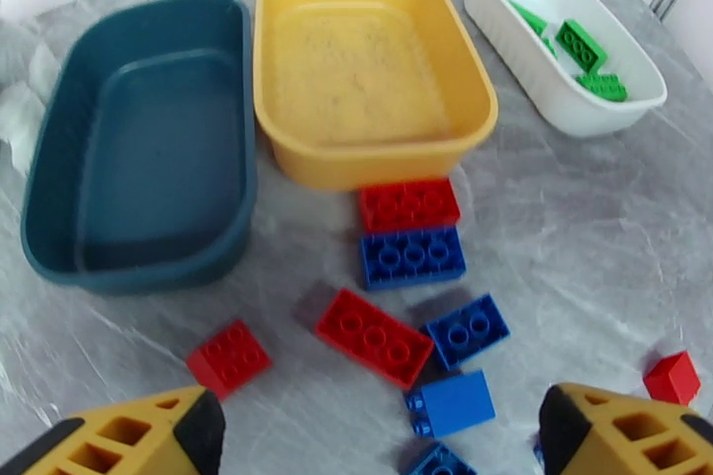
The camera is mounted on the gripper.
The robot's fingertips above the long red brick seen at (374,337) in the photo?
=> Nope.
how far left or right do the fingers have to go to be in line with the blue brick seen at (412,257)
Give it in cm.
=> 1.7 cm right or so.
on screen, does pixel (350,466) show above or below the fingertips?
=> Pixel (350,466) appears below the fingertips in the camera image.
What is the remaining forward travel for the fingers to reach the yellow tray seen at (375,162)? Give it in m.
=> Something like 0.176 m.
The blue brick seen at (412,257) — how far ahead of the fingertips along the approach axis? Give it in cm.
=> Approximately 16.3 cm.
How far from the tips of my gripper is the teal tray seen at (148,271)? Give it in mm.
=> That's about 153 mm.
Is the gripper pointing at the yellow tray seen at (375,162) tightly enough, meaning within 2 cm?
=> Yep.
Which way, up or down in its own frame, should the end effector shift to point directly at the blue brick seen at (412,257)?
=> For pointing at the blue brick seen at (412,257), the required vertical shift in the gripper's own frame is down.
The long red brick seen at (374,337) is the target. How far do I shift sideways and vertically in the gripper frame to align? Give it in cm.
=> It's 0.7 cm left and 9.1 cm down in the gripper's frame.
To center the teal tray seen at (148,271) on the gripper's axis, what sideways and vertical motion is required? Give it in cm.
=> To line the gripper up with the teal tray seen at (148,271) in its own frame, it should move 12.0 cm left and 2.8 cm down.
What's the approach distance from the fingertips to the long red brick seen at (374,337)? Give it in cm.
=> 11.6 cm forward.
